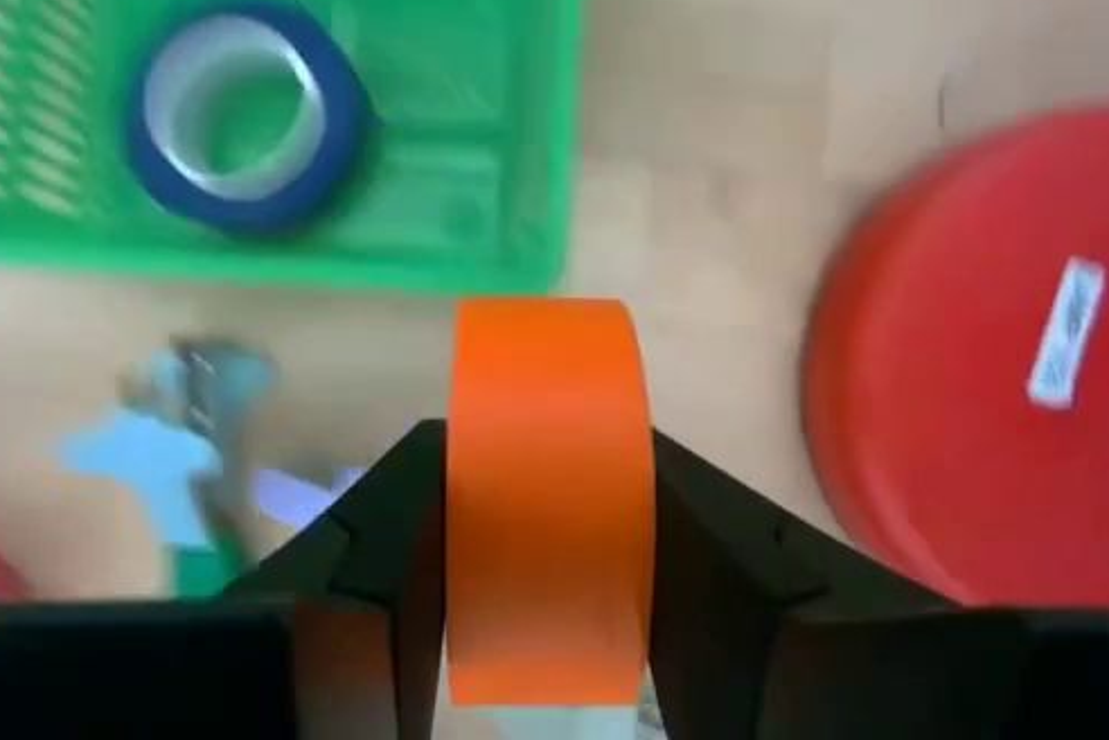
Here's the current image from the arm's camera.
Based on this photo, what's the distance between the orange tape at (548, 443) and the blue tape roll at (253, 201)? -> Approx. 13.3 centimetres
